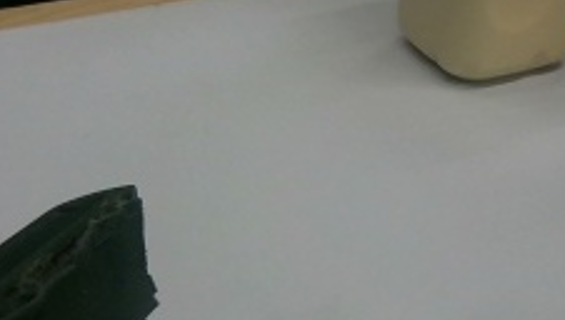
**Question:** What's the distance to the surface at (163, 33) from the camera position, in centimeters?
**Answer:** roughly 35.7 centimeters

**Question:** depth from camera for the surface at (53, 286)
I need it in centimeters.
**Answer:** roughly 6.8 centimeters

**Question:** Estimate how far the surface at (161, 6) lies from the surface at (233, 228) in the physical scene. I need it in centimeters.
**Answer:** roughly 23.6 centimeters

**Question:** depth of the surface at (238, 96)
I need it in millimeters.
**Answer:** roughly 289 millimeters

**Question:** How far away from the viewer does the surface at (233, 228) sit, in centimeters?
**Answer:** roughly 21.1 centimeters

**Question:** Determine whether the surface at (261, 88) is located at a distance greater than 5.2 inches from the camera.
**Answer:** yep

